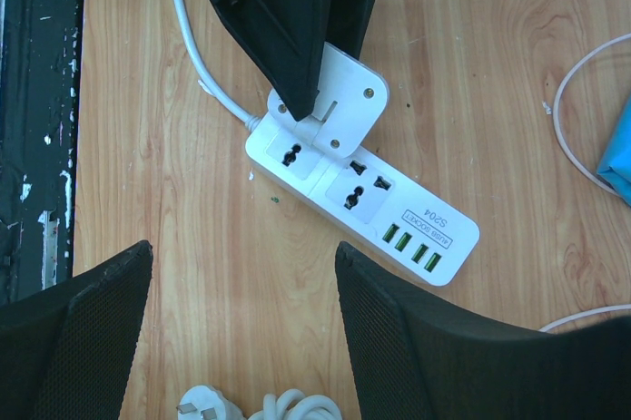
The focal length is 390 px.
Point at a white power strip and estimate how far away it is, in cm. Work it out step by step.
Position in the image: (356, 189)
Opposite edges: (259, 125), (463, 263)
Size in the image = sqrt((463 - 259)**2 + (263 - 125)**2) = 246 px
Actual size ~ 15.7 cm
Depth = focal length * actual size / size in the image = 390 * 15.7 / 246 = 24.9 cm
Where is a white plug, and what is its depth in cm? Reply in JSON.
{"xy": [206, 399], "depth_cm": 25.0}
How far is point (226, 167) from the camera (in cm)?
29.4
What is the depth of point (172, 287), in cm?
28.6
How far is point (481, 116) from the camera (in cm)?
28.2
